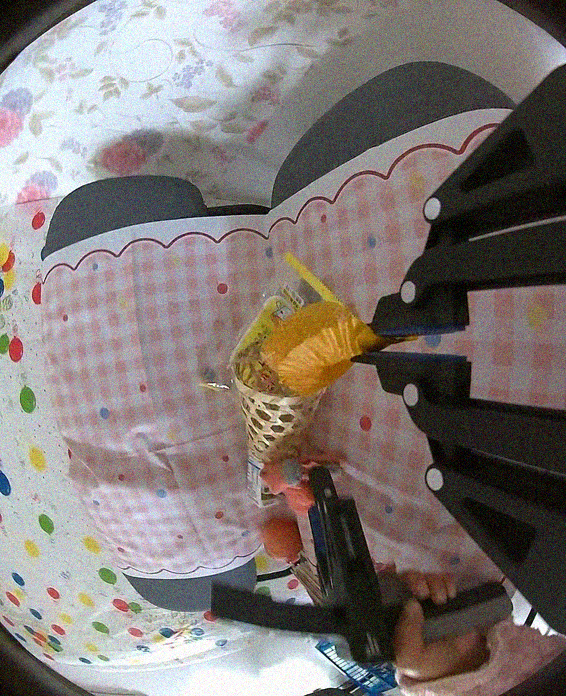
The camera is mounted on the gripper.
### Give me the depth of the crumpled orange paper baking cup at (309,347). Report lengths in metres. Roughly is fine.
0.11

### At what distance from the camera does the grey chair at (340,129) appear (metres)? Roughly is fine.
0.21

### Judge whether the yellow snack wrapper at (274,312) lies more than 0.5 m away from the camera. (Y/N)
N.

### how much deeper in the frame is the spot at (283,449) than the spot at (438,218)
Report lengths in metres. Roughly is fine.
0.21

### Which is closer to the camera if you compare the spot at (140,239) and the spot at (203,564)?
spot at (140,239)

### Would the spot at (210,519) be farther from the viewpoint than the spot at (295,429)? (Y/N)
Y.

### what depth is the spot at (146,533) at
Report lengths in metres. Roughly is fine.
0.30

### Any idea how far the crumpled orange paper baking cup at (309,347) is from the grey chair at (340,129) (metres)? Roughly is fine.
0.25

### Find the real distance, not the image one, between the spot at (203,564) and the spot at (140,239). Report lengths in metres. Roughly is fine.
0.53

